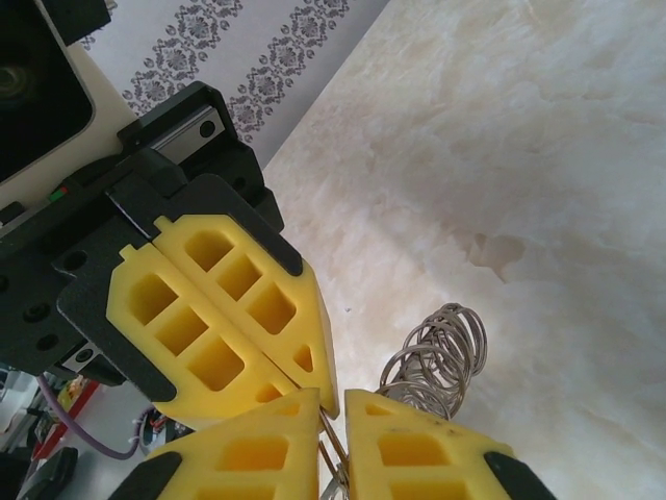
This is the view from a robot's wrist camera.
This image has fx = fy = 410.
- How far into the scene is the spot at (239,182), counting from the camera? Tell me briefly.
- Looks like 15.8 centimetres.
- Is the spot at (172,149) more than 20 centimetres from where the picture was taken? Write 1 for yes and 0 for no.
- 0
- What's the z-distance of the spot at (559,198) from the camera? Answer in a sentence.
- It's 23.8 centimetres away.
